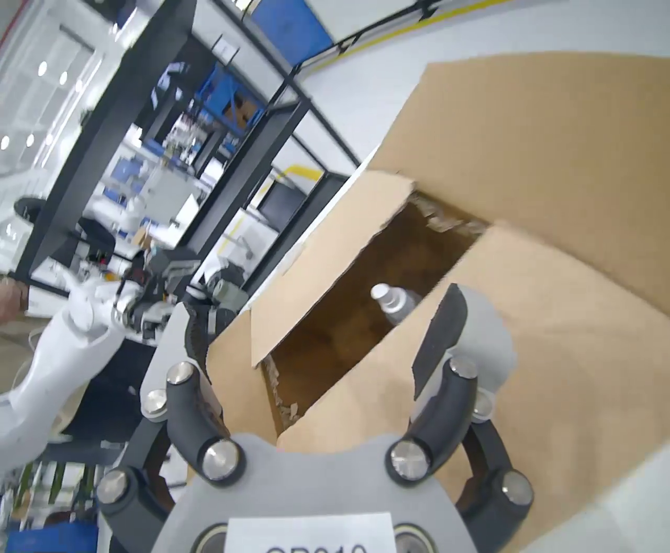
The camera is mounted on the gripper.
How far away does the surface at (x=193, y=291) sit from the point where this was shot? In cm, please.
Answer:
approximately 107.6cm
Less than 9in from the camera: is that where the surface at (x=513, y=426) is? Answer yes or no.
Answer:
yes
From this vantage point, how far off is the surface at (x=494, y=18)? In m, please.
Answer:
approximately 1.472m
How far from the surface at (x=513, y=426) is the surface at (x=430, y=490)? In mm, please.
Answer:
approximately 101mm
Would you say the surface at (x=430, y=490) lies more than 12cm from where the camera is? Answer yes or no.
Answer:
no
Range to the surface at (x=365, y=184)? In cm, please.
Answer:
approximately 28.2cm
